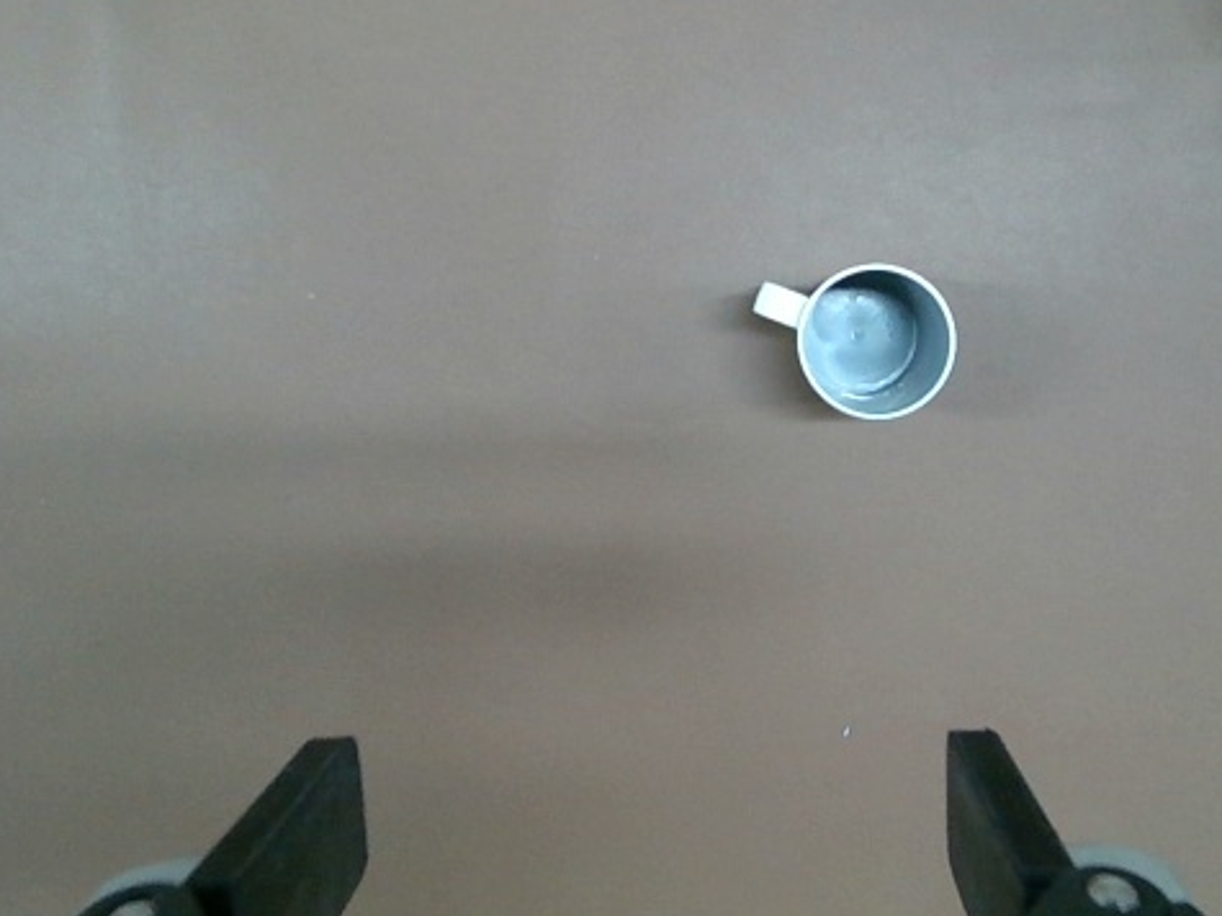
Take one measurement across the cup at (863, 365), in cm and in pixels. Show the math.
Actual span ~ 8.9 cm
Edges: (845, 271), (874, 417)
Span in the image = sqrt((874 - 845)**2 + (417 - 271)**2) = 149 px
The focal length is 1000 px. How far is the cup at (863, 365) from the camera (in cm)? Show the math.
Depth = focal length * actual span / span in the image = 1000 * 8.9 / 149 = 59.7 cm
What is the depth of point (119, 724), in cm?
66.1
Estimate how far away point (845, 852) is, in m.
0.651
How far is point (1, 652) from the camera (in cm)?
65.9
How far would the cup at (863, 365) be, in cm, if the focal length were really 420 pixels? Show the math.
Depth = focal length * actual span / span in the image = 420 * 8.9 / 149 = 25.1 cm
